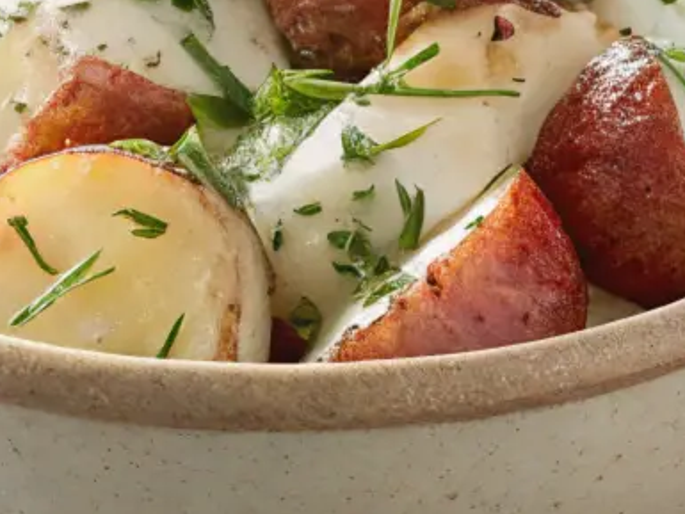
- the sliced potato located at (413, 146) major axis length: 49 millimeters
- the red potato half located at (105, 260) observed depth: 442 millimeters
